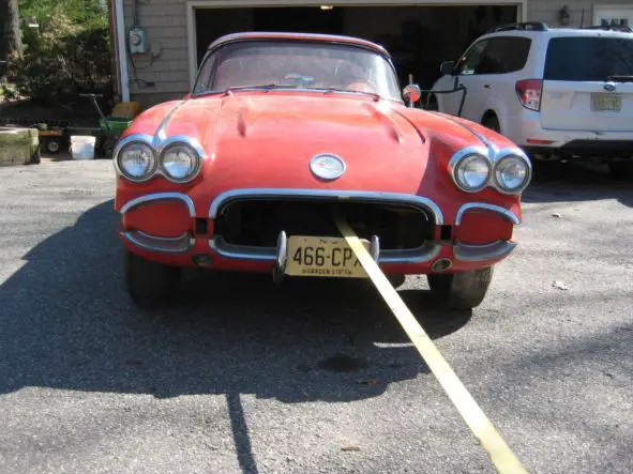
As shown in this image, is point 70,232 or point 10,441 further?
point 70,232

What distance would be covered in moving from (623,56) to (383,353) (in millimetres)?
5937

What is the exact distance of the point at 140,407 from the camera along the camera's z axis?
297cm

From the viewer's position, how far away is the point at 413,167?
3.49 meters

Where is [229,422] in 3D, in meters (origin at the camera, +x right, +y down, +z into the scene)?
(-0.34, 0.73, 2.86)

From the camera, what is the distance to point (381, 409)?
9.83 ft

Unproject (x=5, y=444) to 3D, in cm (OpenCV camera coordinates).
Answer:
(-114, 76, 268)

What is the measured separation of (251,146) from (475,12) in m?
14.0

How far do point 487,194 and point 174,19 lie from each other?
32.9 feet

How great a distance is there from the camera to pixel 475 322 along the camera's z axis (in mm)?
4007

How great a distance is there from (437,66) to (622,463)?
664 inches

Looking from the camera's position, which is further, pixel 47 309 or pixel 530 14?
pixel 530 14

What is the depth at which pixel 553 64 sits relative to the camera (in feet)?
25.8

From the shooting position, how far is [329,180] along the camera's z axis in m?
3.34

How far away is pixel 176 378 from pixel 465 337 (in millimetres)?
1515

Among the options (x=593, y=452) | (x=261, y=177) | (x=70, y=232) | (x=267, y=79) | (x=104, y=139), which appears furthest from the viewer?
(x=104, y=139)

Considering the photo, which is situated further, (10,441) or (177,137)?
(177,137)

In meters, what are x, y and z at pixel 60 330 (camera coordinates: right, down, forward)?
(-1.33, 0.48, 3.78)

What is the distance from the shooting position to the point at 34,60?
14499 mm

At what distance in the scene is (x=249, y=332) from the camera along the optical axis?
149 inches

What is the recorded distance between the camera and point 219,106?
4226 millimetres

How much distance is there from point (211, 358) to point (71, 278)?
1.65 m

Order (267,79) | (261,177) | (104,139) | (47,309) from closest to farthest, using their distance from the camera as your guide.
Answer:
(261,177) < (47,309) < (267,79) < (104,139)
